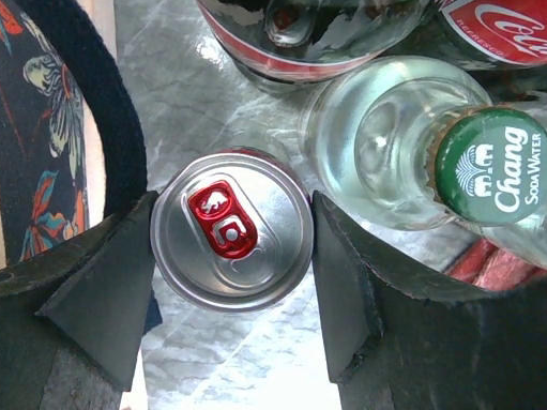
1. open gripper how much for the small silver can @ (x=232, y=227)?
5.0 centimetres.
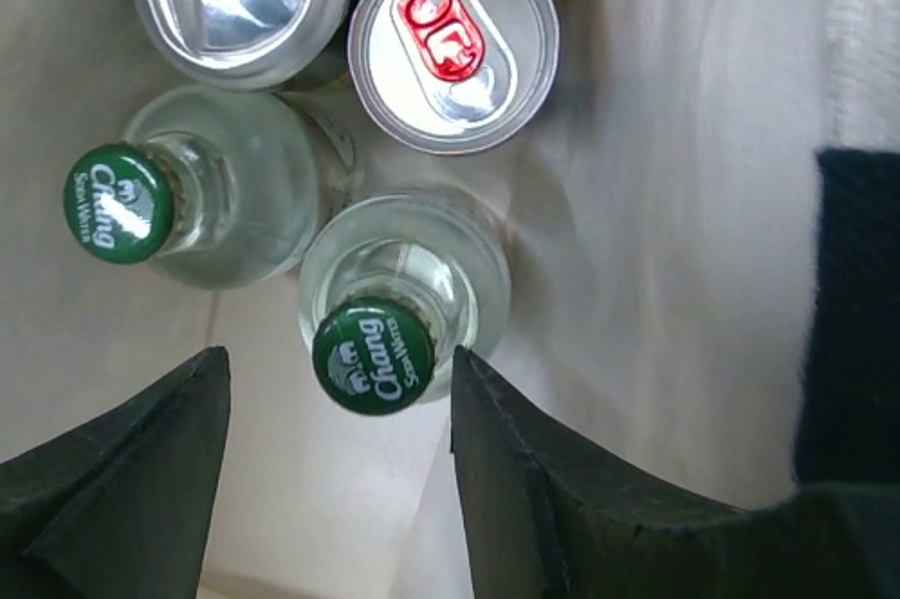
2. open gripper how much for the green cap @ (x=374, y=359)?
2.6 centimetres.
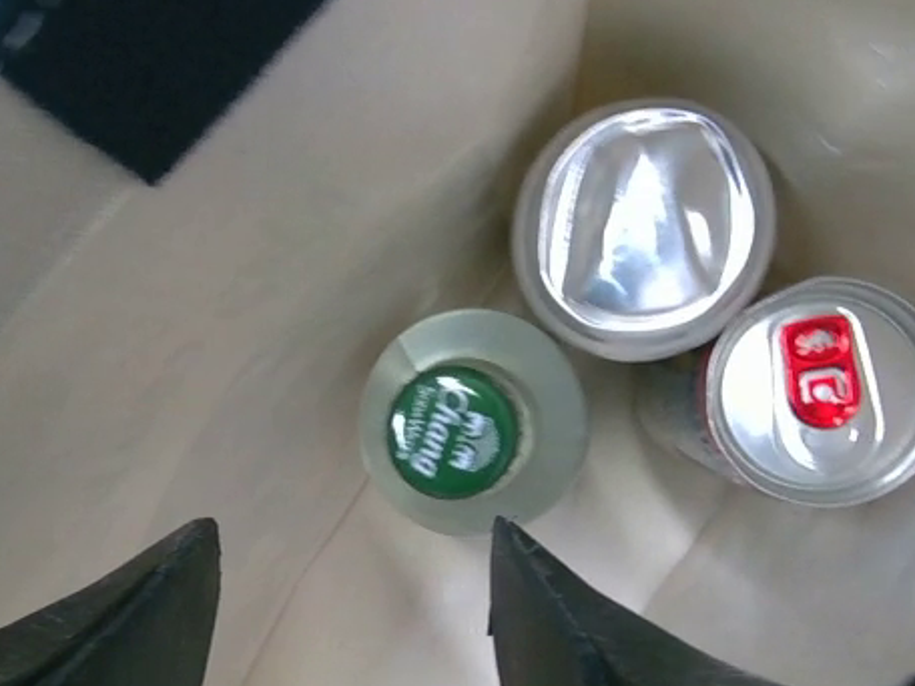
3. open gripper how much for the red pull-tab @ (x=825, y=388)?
1.5 centimetres.
